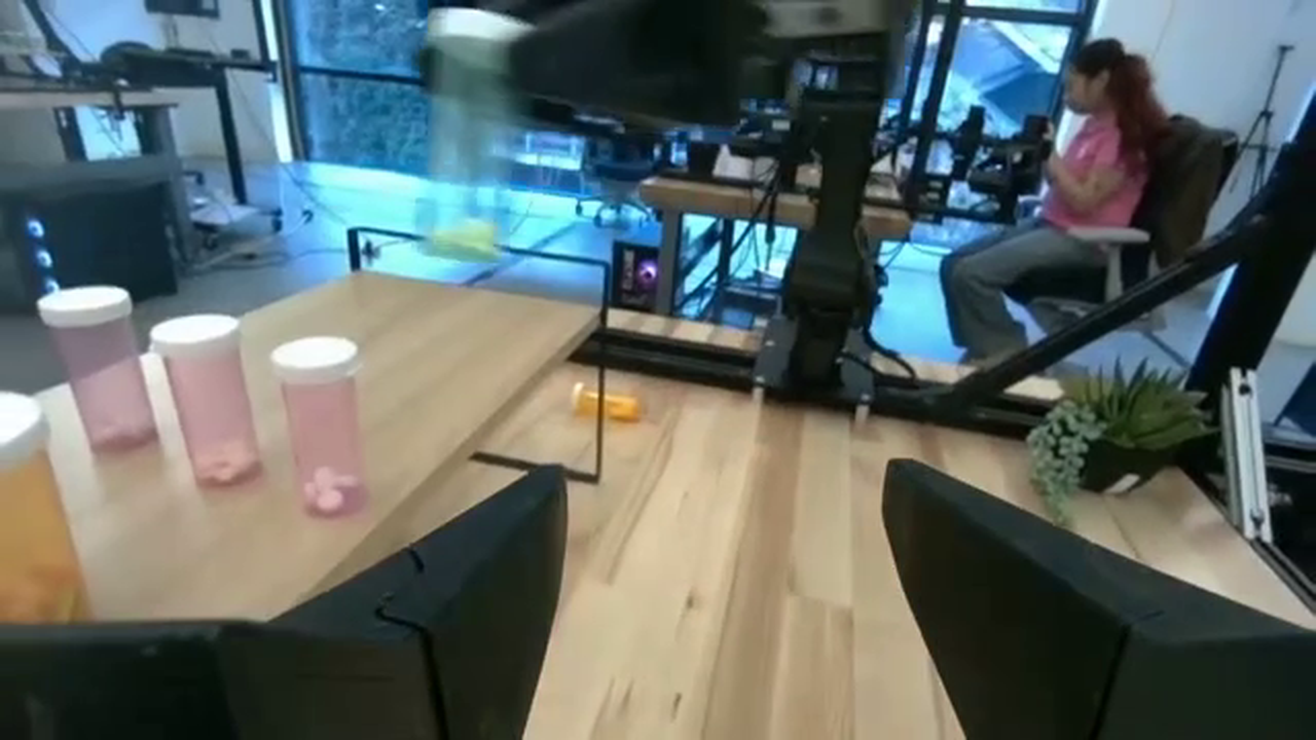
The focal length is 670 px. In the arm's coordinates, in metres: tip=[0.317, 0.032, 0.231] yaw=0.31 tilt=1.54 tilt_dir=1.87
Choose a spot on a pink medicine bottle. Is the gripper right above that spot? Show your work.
Pink medicine bottle: pixel (317, 360)
Where the gripper would land: below the picture
Error right in the picture ≈ -0.126 m
Error up in the picture ≈ 0.118 m
Picture right, in the arm's axes = (cos(yaw), sin(yaw)) = (cos(0.31), sin(0.31)) = (0.952, 0.305)
Picture up, in the arm's axes = (-sin(yaw), cos(yaw)) = (-0.305, 0.952)
Move = error right · picture right + error up · picture up = -0.126 · (0.952, 0.305) + 0.118 · (-0.305, 0.952) = (-0.156, 0.074) m
Target = tip + move = (0.317, 0.032) + (-0.156, 0.074) = (0.161, 0.106) m
Length of the move = √((-0.156)² + 0.074²) = 0.173 m
Lined up (within 0.02 m)? 0.173 ≥ 0.02, so no
